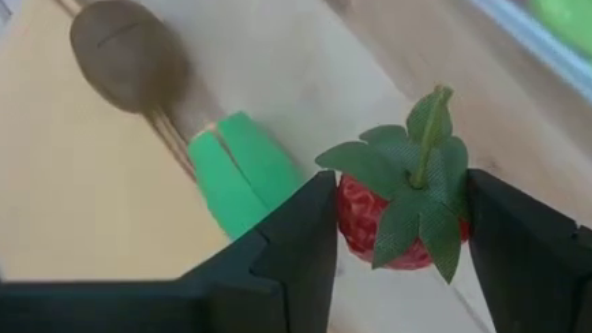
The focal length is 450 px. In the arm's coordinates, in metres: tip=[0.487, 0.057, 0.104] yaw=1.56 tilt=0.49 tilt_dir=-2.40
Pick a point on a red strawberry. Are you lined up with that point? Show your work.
Red strawberry: at (401, 220)
Spot straight below the gripper: (402, 186)
Offset right in the picture ≈ 0.004 m
Offset up in the picture ≈ -0.004 m
Picture right, in the arm's axes = (cos(yaw), sin(yaw)) = (cos(1.56), sin(1.56)) = (0.011, 1.000)
Picture up, in the arm's axes = (-sin(yaw), cos(yaw)) = (-1.000, 0.011)
Move = offset right × picture right + offset up × picture up = 0.004 × (0.011, 1.000) + (-0.004) × (-1.000, 0.011) = (0.004, 0.004) m
Target = tip + move = (0.487, 0.057) + (0.004, 0.004) = (0.491, 0.061) m
Distance to move = √(0.004² + 0.004²) = 0.006 m
Lined up (within 0.02 m)? 0.006 < 0.02, so yes
